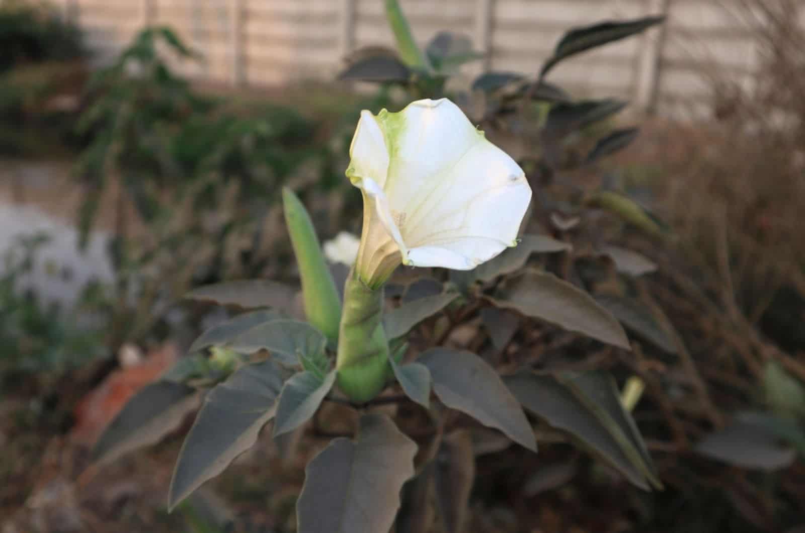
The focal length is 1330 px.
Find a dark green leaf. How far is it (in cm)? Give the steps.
Position in the image: (226, 427)
Endpoints: (168, 506), (274, 364)
Apparent span = sqrt((274 - 168)^2 + (506 - 364)^2) = 177 px
Actual span ≈ 9.0 cm
Depth = focal length * actual span / apparent span = 1330 * 9.0 / 177 = 67.6 cm
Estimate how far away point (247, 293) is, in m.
0.83
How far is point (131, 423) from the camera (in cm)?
80.7
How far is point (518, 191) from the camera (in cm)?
60.7
